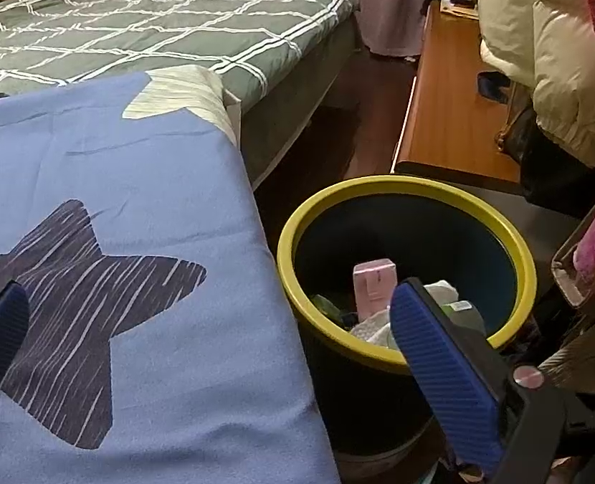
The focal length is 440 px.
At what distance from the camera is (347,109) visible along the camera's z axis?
93.18 inches

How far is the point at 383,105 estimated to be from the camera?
94.03 inches

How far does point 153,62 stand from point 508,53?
1.011m

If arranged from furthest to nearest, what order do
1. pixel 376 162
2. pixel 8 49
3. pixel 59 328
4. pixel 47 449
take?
1. pixel 376 162
2. pixel 8 49
3. pixel 59 328
4. pixel 47 449

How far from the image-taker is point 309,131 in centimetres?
217.1

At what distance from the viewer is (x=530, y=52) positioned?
1.218ft

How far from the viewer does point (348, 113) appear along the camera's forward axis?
2.336m

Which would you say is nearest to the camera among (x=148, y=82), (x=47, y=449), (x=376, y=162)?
(x=47, y=449)

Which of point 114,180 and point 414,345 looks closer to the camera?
point 414,345

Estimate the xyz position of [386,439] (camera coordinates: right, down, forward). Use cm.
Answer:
(11.2, 23.2, 47.5)

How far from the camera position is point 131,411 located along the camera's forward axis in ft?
0.676

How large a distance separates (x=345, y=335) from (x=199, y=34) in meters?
1.316

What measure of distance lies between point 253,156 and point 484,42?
32.31 inches

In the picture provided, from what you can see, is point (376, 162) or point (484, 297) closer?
point (484, 297)

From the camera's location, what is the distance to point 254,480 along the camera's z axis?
7.29 inches

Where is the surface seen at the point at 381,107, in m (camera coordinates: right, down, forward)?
(0.490, -0.736, 2.383)

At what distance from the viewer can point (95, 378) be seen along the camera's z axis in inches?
8.58

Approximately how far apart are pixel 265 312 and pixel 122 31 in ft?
5.261

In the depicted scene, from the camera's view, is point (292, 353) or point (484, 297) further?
point (484, 297)

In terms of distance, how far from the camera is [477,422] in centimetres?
7.8

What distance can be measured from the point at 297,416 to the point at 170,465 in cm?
6.6

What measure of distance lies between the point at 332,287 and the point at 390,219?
3.80 inches

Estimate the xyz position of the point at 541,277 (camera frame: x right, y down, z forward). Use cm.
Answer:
(45.5, 8.3, 72.8)
